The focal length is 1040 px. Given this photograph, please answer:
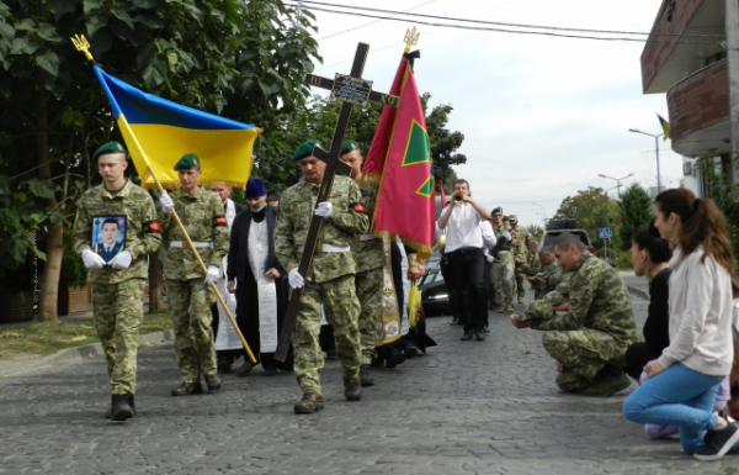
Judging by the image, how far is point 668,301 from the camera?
6.19 metres

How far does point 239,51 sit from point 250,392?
9319 millimetres

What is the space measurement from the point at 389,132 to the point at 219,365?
298 centimetres

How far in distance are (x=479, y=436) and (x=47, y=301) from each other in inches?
443

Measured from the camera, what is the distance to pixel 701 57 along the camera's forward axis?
116 feet

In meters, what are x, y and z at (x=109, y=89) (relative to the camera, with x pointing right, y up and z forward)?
(-2.46, 1.40, 9.87)

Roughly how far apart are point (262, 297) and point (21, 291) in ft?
36.1

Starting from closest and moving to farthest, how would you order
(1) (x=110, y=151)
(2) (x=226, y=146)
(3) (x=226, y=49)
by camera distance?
(1) (x=110, y=151)
(2) (x=226, y=146)
(3) (x=226, y=49)

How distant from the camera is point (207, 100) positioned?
15.9m

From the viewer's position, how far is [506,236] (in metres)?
18.4

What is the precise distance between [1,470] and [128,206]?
2.44 m

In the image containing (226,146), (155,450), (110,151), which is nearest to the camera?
(155,450)

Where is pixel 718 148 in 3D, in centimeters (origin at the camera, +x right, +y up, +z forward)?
(1129, 287, 3375)

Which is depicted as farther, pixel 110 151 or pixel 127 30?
pixel 127 30

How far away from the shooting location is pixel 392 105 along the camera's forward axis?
8180 millimetres

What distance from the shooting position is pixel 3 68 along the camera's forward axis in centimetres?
1330

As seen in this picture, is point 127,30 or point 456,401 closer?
point 456,401

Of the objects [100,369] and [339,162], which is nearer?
[339,162]

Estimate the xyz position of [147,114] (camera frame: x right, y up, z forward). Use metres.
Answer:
(-2.16, 1.20, 10.14)

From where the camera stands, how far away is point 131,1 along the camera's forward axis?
1330 centimetres

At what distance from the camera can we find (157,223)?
7.76m

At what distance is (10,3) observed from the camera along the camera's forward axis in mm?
13852

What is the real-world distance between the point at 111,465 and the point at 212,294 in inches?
125
